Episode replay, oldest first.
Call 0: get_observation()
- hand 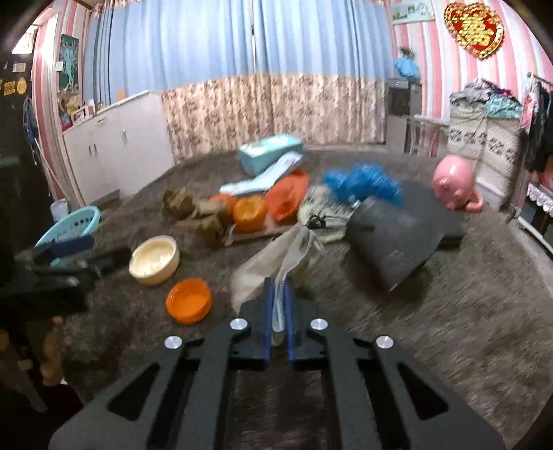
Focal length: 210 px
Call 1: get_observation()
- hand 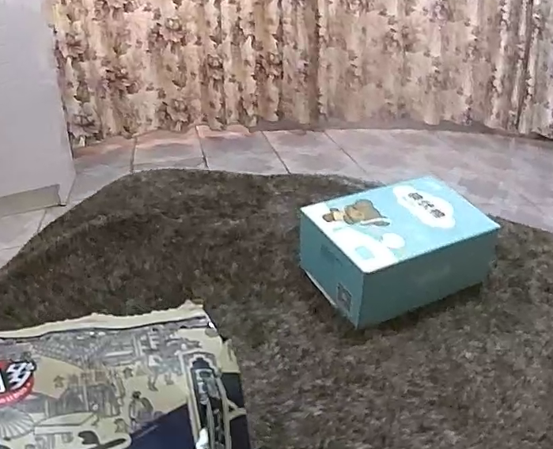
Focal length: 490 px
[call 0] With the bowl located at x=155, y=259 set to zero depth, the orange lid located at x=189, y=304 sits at -4.4 centimeters.
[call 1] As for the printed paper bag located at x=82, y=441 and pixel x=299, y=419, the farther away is pixel x=299, y=419.
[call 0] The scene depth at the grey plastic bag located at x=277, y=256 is 13.7 centimeters.
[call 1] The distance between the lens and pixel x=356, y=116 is 244.6 centimeters.
